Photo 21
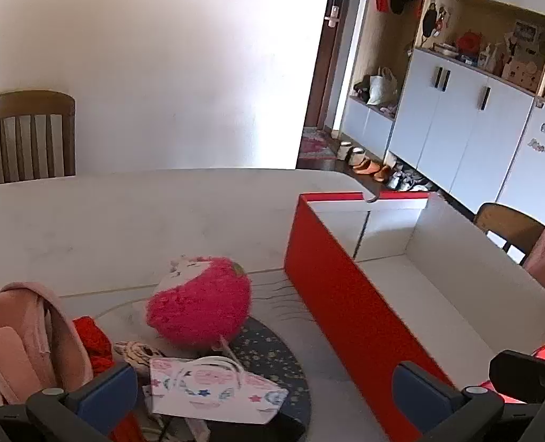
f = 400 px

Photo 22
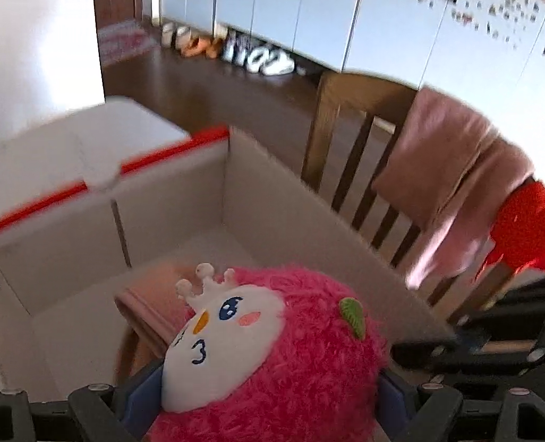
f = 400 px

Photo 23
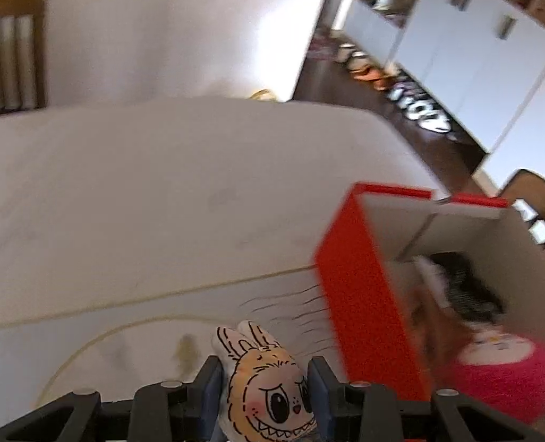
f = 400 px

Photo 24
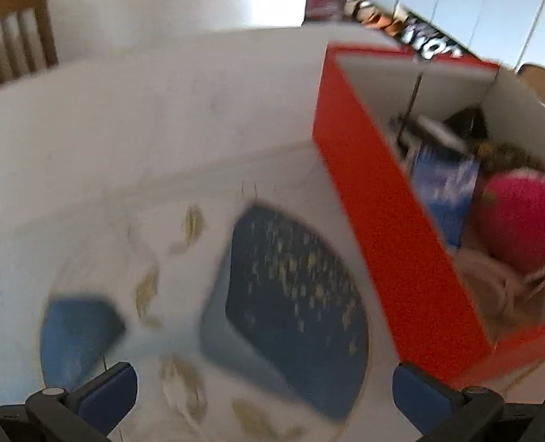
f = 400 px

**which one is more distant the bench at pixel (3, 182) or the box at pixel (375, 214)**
The bench is deeper.

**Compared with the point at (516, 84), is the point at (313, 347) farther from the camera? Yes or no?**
no

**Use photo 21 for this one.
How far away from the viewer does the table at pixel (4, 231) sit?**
0.458 m from the camera.

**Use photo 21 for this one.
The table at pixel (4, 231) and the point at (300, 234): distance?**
It comes to 0.398 m.

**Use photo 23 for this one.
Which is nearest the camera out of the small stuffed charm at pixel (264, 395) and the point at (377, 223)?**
It looks like the small stuffed charm at pixel (264, 395) is nearer.

